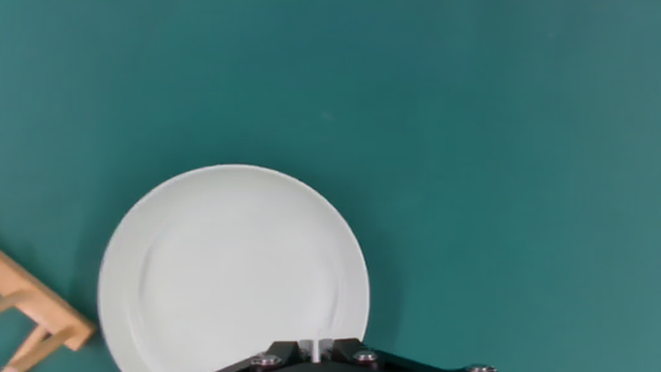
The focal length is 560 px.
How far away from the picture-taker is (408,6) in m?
0.449

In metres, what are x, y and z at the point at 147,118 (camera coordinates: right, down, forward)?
(-0.144, -0.053, 0.437)

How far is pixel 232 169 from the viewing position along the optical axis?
16.52 inches

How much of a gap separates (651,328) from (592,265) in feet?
0.246

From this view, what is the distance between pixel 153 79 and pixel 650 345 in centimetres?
46.2

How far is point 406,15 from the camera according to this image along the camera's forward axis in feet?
1.473

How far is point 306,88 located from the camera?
445 millimetres

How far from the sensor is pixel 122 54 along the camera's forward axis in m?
0.435

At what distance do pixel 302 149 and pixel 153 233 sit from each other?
0.133m

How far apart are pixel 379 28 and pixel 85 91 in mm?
235

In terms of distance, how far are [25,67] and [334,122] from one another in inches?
9.55

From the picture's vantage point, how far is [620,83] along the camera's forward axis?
461 mm

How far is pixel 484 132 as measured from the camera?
45.5 centimetres

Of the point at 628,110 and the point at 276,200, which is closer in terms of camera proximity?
the point at 276,200

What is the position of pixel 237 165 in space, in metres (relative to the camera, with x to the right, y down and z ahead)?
(-0.070, -0.015, 0.418)

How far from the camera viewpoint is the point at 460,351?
0.457 metres

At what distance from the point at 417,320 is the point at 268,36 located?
0.848 feet

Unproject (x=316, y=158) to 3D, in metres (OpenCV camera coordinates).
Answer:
(-0.011, -0.022, 0.446)

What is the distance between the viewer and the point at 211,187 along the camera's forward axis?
425mm

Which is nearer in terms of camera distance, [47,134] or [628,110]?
[47,134]

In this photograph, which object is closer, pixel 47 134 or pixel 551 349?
pixel 47 134
